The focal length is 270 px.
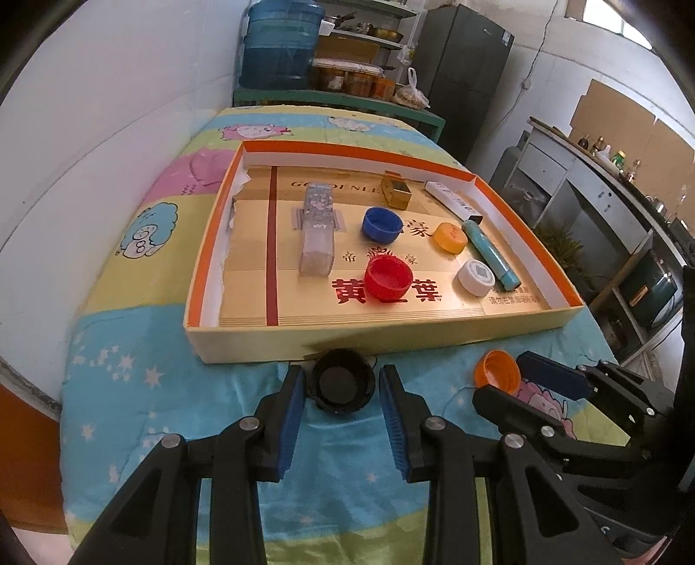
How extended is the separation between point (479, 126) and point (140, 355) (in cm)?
246.7

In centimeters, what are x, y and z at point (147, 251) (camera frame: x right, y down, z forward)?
(-14.3, -3.8, 15.3)

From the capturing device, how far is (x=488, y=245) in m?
0.216

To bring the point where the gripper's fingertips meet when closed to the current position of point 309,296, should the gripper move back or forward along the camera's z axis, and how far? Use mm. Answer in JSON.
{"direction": "forward", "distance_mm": 26}

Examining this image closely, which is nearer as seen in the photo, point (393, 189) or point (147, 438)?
point (147, 438)

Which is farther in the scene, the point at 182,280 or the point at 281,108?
the point at 281,108

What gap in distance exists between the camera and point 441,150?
0.481 m

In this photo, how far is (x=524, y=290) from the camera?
211 mm

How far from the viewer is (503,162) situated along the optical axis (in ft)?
4.451

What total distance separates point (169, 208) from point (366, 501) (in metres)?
0.254

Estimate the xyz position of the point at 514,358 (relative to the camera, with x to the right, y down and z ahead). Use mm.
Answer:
(119, 38, 157)

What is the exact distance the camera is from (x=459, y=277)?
0.193 metres

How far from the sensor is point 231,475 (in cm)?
5.4

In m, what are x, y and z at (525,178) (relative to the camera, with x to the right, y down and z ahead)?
(1.008, -0.698, 1.112)

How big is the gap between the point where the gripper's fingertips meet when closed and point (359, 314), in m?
0.039

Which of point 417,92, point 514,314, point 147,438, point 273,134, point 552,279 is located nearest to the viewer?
point 147,438

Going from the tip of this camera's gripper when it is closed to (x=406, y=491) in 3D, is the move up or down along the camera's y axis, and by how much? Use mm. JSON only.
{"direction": "down", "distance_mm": 52}

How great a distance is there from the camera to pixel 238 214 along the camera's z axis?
18.5 centimetres

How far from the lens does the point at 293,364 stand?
0.385ft

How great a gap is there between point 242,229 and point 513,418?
0.204 meters

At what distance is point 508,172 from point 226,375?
183.5 centimetres

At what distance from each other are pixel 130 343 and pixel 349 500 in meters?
0.137

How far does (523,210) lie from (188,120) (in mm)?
1614

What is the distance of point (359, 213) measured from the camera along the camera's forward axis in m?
0.214

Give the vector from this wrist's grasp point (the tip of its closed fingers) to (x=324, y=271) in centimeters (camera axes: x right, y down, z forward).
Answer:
(-1.2, -5.5, 3.3)

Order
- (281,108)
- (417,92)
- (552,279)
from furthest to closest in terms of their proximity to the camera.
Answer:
(417,92) → (281,108) → (552,279)

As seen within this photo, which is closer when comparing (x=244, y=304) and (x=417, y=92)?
(x=244, y=304)
